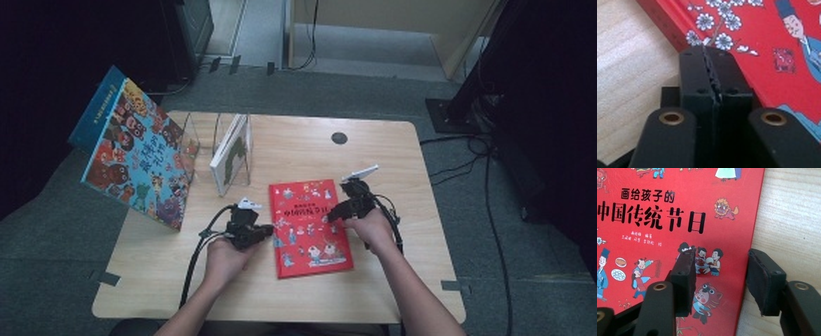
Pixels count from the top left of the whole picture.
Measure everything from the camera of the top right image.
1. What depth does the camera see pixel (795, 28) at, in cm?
11.3 cm
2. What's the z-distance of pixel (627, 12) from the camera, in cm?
10.9 cm
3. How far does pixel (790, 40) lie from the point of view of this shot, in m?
0.110 m
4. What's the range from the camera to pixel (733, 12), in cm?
10.4 cm
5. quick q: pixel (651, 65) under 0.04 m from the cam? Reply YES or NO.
NO
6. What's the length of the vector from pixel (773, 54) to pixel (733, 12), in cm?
2.0 cm
